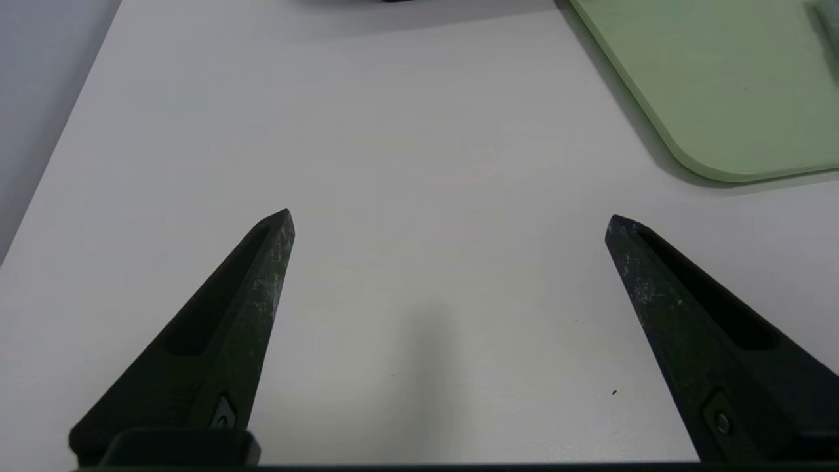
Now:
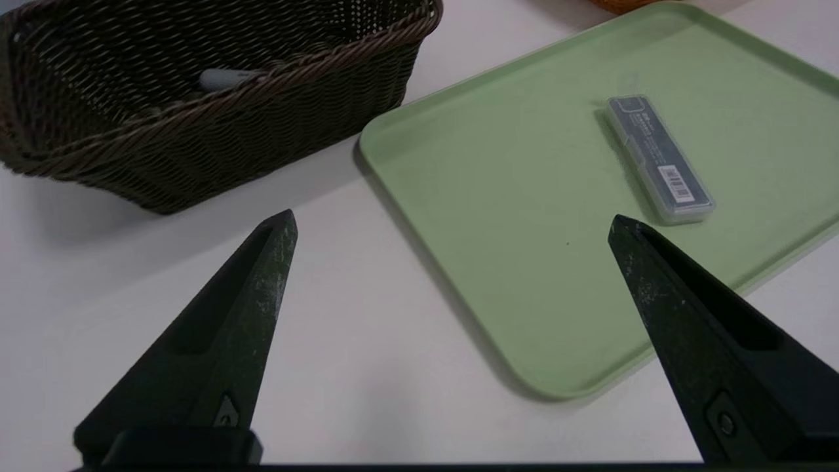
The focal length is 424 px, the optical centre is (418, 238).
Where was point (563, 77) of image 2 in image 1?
out of view
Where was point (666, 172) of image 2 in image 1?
out of view
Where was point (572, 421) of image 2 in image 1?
[720, 203]
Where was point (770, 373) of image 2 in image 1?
on the gripper
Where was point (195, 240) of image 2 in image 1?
[410, 20]
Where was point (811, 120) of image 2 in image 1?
out of view
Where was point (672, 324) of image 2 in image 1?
on the gripper
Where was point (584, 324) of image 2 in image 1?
[752, 145]
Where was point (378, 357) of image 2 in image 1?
[552, 121]
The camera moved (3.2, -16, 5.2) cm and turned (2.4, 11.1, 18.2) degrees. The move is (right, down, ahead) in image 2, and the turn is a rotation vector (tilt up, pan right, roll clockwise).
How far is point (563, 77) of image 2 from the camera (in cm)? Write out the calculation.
Match in image 1: out of view, so can't triangulate
Estimated depth ~ 39.6 cm
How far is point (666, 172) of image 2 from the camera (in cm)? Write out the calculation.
Match in image 1: out of view, so can't triangulate
Estimated depth ~ 30.5 cm
